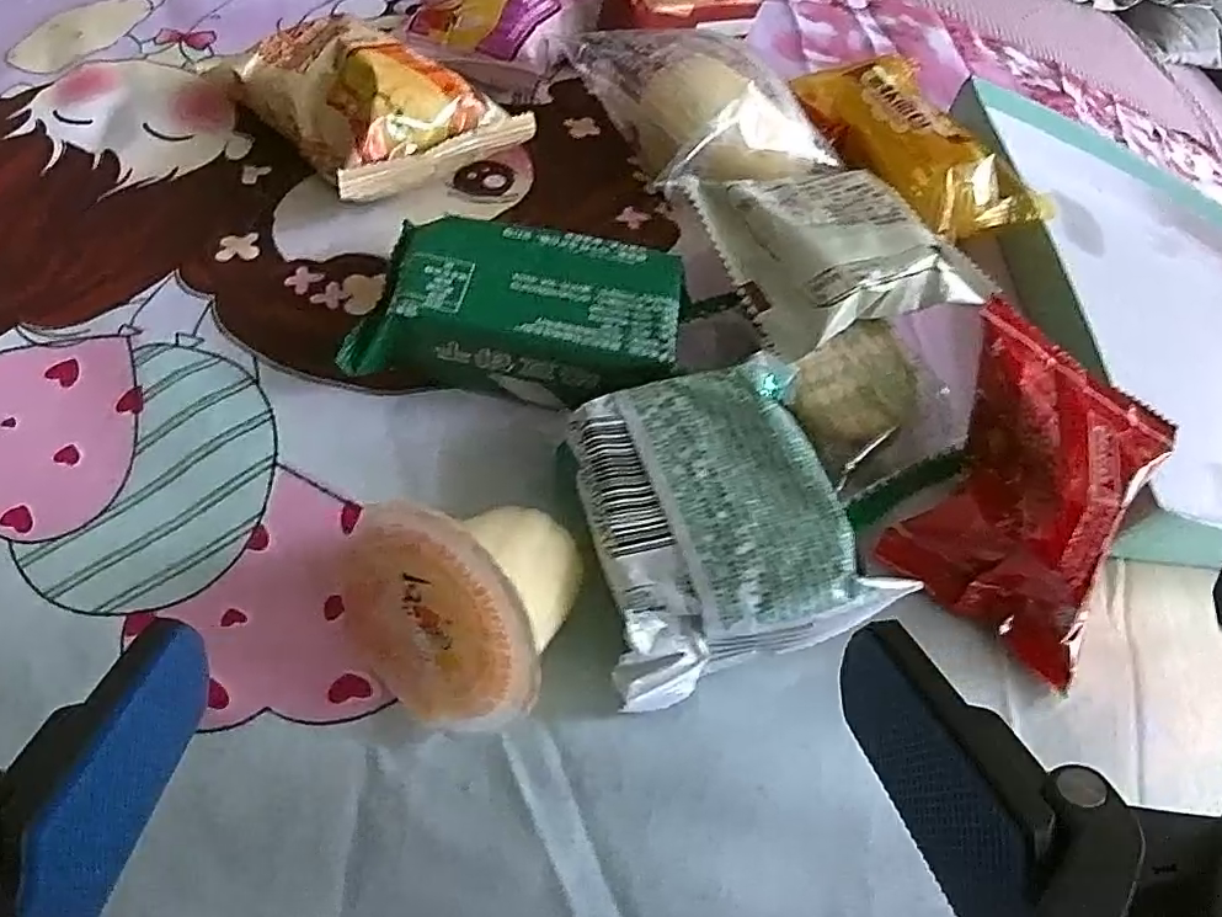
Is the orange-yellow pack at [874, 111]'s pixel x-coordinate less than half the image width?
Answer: No.
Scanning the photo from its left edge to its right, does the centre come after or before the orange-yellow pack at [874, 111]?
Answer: Before.
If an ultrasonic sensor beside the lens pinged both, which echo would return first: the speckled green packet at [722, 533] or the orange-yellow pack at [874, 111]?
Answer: The speckled green packet.
